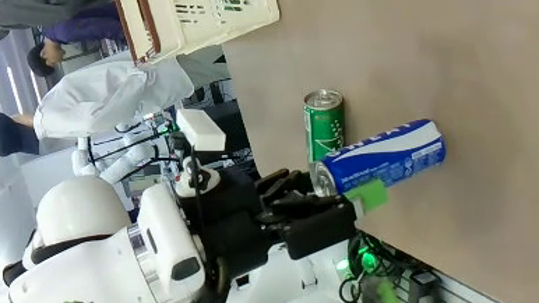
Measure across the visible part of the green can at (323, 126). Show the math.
Physical span ≈ 5.3 cm
Edges: (305, 126), (344, 126)
Span in pixels = 344 − 305 = 39 px
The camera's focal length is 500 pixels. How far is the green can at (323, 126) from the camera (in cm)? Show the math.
Distance from the camera = focal length × physical span / span in pixels = 500 × 5.3 / 39 = 67.9 cm
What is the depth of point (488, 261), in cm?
45.5
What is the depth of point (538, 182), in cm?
36.1
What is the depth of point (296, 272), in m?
0.995
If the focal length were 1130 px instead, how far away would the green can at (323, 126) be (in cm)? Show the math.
Distance from the camera = focal length × physical span / span in pixels = 1130 × 5.3 / 39 = 153.6 cm
